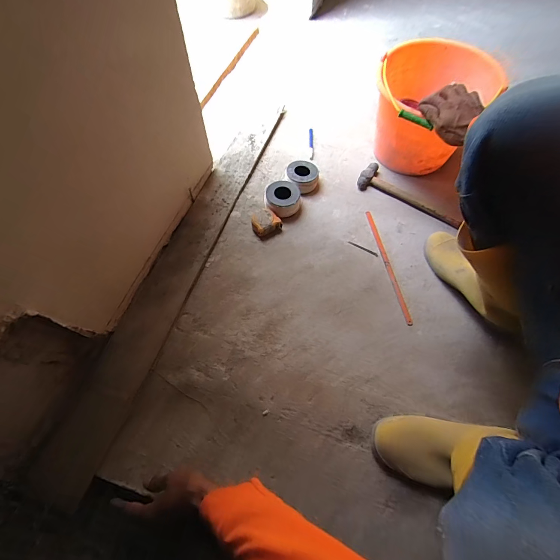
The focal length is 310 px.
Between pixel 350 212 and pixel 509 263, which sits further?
pixel 350 212

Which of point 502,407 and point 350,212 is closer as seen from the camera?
point 502,407

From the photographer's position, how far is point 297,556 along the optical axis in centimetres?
31.0

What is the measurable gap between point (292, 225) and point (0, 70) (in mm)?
656

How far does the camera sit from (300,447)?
54.5cm

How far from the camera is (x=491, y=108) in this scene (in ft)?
1.050

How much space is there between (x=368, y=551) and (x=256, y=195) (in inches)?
29.76

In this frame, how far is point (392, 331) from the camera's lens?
2.106ft

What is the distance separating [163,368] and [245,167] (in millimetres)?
554

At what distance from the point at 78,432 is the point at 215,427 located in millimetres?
243

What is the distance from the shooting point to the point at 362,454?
0.540 metres

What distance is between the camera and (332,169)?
0.855 meters

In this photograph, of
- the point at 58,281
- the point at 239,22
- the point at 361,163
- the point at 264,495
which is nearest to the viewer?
the point at 264,495

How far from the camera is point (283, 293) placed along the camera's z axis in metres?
0.686

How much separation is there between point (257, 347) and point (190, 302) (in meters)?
0.176

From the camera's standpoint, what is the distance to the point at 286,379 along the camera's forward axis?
0.596 metres

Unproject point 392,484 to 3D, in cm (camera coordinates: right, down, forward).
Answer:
(19.0, 34.5, 52.0)

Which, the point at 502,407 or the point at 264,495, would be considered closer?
the point at 264,495

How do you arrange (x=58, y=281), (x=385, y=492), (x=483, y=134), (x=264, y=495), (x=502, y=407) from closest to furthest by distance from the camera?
(x=483, y=134) < (x=264, y=495) < (x=385, y=492) < (x=502, y=407) < (x=58, y=281)

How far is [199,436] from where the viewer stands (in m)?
0.555

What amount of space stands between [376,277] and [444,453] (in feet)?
1.155

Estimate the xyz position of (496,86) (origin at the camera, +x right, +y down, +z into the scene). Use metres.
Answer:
(0.516, -0.461, 0.733)

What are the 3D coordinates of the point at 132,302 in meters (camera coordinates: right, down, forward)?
(-0.316, 0.049, 0.660)
